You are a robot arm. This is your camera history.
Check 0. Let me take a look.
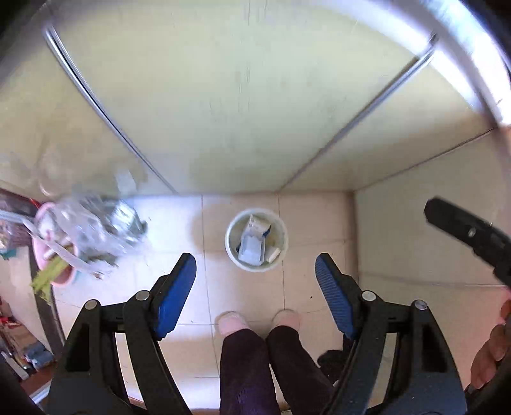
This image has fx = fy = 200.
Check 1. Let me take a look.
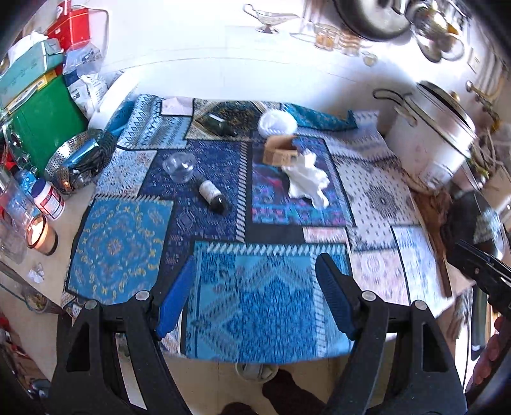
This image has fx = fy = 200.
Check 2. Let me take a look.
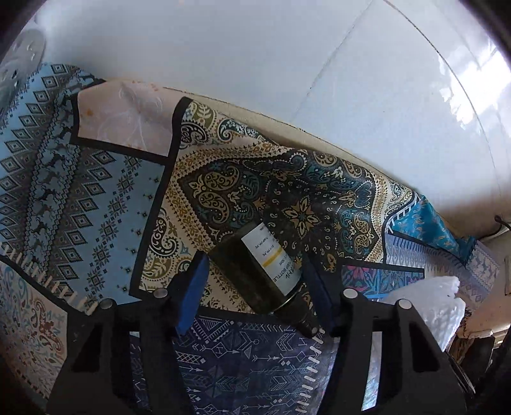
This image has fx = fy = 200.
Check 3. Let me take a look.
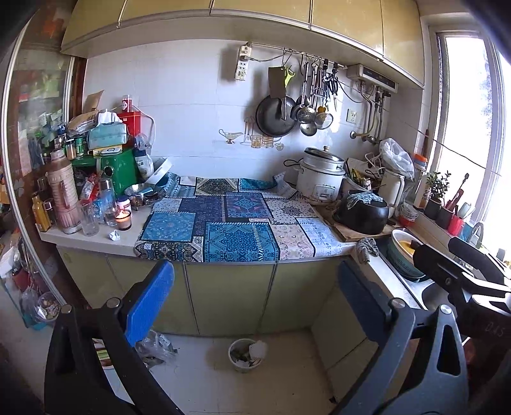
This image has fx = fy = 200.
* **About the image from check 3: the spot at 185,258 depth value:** 23.1 inches
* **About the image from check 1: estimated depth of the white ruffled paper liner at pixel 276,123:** 15.2 inches
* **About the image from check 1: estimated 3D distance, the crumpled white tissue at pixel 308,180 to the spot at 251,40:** 14.2 inches
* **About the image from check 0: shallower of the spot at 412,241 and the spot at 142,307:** the spot at 142,307
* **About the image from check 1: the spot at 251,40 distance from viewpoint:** 13.3 inches
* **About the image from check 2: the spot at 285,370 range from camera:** 4.4 inches
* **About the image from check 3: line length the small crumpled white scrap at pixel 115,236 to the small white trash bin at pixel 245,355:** 32.0 inches
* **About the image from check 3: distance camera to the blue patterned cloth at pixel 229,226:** 29.0 inches
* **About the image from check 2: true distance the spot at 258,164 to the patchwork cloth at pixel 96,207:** 5.0 inches
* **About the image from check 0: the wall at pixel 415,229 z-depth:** 16.3 inches
